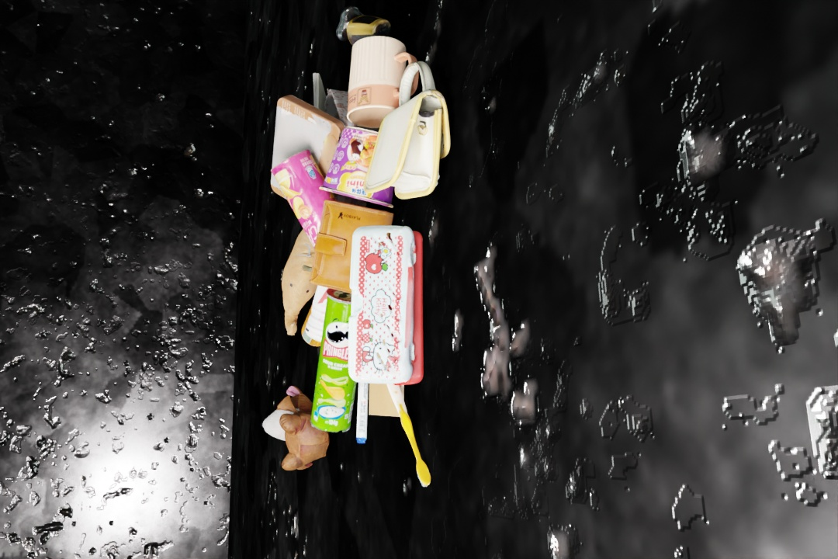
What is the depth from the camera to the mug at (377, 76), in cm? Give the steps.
Edge pixels: (378, 36), (378, 129)
Actual size across the line of sight ≈ 13.2 cm
Size in the image = 129 − 36 = 93 px
Focal length ≈ 710 px
Depth = focal length × actual size / size in the image = 710 × 13.2 / 93 = 100.8 cm
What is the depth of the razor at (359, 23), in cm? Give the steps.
Edge pixels: (336, 27), (390, 27)
Actual size across the line of sight ≈ 8.9 cm
Size in the image = 390 − 336 = 54 px
Depth = focal length × actual size / size in the image = 710 × 8.9 / 54 = 117.0 cm
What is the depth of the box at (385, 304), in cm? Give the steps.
Edge pixels: (385, 225), (385, 384)
Actual size across the line of sight ≈ 20.4 cm
Size in the image = 384 − 225 = 159 px
Depth = focal length × actual size / size in the image = 710 × 20.4 / 159 = 91.1 cm
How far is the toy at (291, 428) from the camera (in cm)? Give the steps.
Edge pixels: (287, 388), (324, 457)
Actual size across the line of sight ≈ 15.3 cm
Size in the image = √((324 − 287)² + (457 − 388)²) = 78 px
Depth = focal length × actual size / size in the image = 710 × 15.3 / 78 = 139.3 cm
